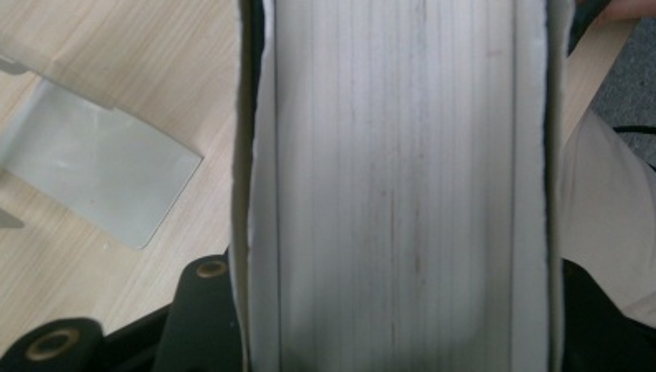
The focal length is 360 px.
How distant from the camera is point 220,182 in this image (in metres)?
0.267

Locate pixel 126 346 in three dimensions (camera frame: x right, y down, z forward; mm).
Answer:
(-39, 31, 69)

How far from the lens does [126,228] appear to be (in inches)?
10.32

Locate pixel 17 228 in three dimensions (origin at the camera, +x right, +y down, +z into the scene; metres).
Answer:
(-0.228, 0.031, 0.260)

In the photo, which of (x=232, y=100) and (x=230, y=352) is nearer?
(x=230, y=352)

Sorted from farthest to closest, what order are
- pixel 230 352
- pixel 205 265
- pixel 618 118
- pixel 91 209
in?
pixel 618 118 → pixel 91 209 → pixel 205 265 → pixel 230 352

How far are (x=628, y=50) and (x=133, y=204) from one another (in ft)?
4.338

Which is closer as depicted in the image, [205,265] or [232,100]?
[205,265]

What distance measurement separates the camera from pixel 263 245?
6.0 centimetres

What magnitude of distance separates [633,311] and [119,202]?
45.2 cm

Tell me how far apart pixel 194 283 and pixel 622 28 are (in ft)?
1.227

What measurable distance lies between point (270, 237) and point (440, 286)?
1.16 inches

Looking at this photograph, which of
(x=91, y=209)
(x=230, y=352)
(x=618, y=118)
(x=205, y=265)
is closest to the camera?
(x=230, y=352)

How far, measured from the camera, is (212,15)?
0.902 ft

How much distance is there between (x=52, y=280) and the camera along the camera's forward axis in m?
0.258

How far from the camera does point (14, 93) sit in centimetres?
26.5

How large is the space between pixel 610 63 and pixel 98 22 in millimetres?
406

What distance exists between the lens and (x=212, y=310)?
6.8 centimetres

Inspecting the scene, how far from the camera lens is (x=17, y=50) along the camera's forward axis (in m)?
0.267

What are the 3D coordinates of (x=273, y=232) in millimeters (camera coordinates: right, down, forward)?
(-9, 8, 60)

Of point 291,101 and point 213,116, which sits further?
point 213,116

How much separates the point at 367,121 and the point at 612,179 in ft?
1.226

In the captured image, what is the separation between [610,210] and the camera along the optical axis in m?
0.327
